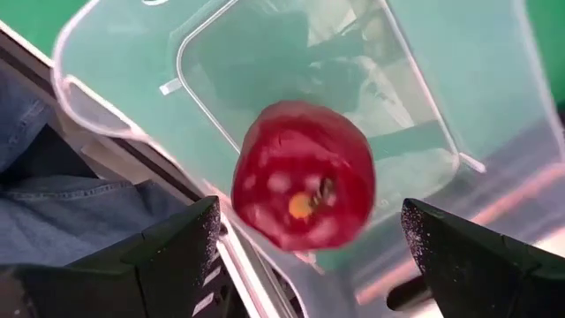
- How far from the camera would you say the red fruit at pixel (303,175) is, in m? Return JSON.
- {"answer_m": 0.106}
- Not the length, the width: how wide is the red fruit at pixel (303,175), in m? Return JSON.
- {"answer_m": 0.057}
